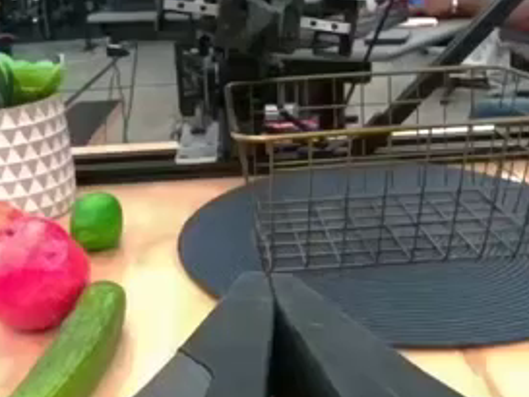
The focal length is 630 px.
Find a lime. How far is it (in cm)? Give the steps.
Location: (97, 210)
Endpoints: (95, 192), (95, 250)
Size in pixels = 250 − 192 = 58 px
Real size ≈ 5.3 cm
Distance from the camera = focal length × real size ÷ size in pixels = 630 × 5.3 ÷ 58 = 57.6 cm
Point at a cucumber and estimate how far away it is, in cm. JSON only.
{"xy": [51, 396], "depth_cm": 33.7}
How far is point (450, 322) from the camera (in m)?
0.42
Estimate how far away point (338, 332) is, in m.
0.08
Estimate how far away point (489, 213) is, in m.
0.59
